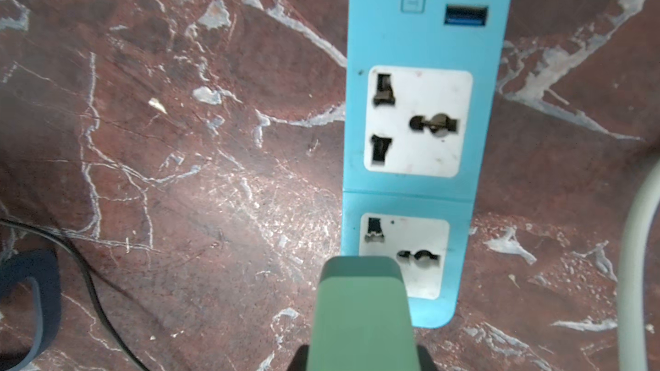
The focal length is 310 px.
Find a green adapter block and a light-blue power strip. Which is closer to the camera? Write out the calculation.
Green adapter block: at (361, 323), depth ≈ 7.6 cm
Light-blue power strip: at (423, 43), depth ≈ 9.9 cm
Depths: 7.6 < 9.9
Closer to the camera: green adapter block
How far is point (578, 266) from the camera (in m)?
0.151
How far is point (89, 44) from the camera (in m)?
0.139
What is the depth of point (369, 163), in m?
0.113
